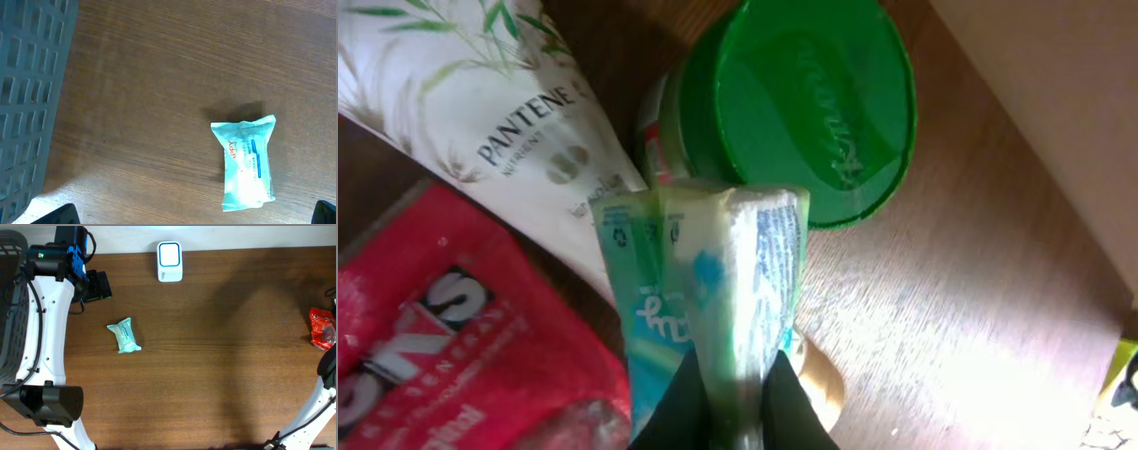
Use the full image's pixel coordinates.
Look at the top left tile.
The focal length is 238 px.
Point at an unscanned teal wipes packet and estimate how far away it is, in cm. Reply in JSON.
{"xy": [248, 162], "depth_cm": 30.8}
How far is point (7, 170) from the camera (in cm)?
25.6
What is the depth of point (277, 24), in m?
0.324
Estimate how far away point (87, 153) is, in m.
0.354
